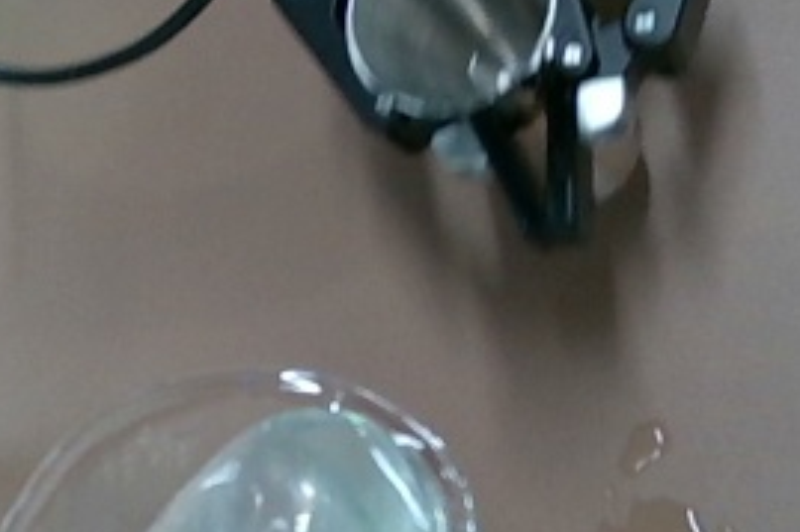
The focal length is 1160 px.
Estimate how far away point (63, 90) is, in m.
0.498
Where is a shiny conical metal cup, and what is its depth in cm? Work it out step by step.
Pixel: (450, 1)
Opposite edges: (349, 8), (554, 8)
Size in pixels = 554 - 349 = 205 px
True size ≈ 4.8 cm
Distance = focal length * true size / size in pixels = 1160 * 4.8 / 205 = 27.2 cm
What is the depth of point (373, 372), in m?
0.388
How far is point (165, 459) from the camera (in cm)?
18.9
